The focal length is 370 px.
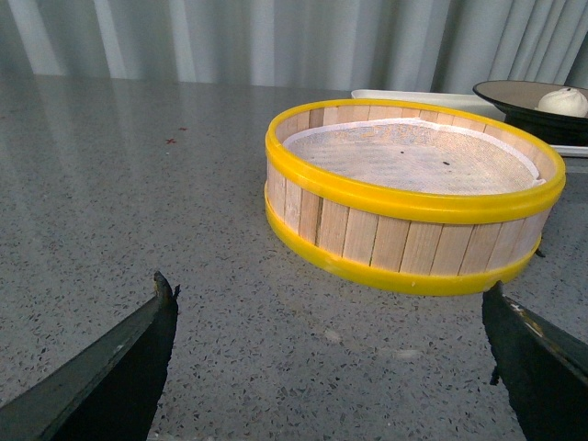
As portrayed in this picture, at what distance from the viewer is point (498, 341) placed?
9.2cm

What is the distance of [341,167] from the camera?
316 millimetres

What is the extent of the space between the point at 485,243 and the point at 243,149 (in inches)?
11.35

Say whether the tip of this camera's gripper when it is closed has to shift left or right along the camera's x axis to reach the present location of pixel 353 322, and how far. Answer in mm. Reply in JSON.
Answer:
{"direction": "right", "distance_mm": 23}

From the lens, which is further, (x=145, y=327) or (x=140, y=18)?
(x=140, y=18)

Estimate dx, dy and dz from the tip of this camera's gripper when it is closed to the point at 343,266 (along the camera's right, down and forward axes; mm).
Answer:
(21, 7, 128)

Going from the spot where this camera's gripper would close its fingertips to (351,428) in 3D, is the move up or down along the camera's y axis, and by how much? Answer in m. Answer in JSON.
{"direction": "down", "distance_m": 0.067}

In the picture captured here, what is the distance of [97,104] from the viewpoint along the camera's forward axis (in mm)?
568

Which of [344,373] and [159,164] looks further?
[159,164]

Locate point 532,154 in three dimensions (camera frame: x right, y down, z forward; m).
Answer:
(0.189, -0.056, 0.287)

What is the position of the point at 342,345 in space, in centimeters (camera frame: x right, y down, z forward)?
(2.5, 6.2, 18.9)

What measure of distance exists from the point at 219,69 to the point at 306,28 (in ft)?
0.61

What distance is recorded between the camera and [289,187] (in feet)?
0.77

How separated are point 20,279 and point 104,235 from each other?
5.8 centimetres

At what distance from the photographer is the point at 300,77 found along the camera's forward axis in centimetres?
73.4

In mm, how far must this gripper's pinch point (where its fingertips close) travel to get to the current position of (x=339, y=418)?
85

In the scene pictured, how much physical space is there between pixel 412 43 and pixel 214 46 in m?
0.37

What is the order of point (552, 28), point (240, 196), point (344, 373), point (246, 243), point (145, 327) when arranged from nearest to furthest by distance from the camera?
point (145, 327)
point (344, 373)
point (246, 243)
point (240, 196)
point (552, 28)

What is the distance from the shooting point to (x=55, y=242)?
25.5 cm

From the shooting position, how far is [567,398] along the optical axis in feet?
0.24

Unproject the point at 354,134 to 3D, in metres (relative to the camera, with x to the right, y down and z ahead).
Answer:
(0.062, -0.093, 0.374)

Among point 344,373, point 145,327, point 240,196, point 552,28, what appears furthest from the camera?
point 552,28

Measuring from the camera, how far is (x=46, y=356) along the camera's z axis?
0.18 meters

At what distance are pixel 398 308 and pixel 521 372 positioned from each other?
0.13 m

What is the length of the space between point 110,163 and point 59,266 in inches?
6.68

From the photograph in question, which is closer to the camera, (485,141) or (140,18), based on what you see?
(485,141)

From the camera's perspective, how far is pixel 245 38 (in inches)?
27.32
